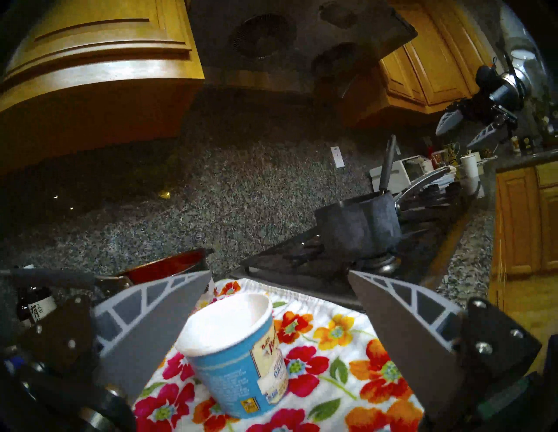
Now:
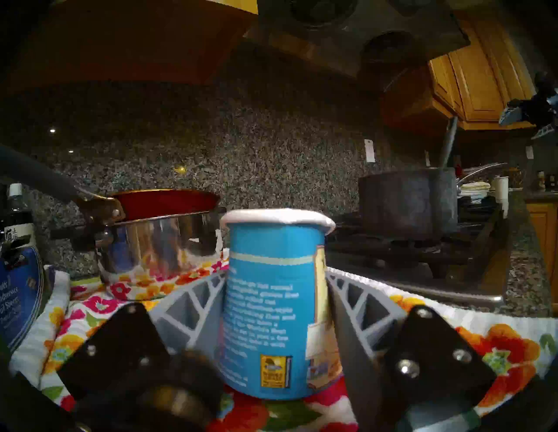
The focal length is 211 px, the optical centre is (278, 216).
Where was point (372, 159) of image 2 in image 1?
[342, 164]
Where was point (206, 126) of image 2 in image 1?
[182, 174]
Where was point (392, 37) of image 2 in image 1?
[339, 50]
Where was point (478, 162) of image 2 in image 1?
[449, 139]
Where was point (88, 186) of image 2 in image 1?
[90, 251]
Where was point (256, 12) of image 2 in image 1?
[201, 76]
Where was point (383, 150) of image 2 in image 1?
[351, 153]
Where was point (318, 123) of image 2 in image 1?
[284, 144]
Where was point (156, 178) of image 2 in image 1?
[147, 231]
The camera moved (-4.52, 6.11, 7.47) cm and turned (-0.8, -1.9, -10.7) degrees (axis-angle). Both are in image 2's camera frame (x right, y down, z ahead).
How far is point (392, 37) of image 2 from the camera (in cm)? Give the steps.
In image 1: (339, 50)
Lens distortion: too large to triangulate
Depth ≈ 64.7 cm
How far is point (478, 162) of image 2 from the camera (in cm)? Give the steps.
In image 1: (449, 139)
Lens distortion: too large to triangulate
Depth ≈ 156.6 cm
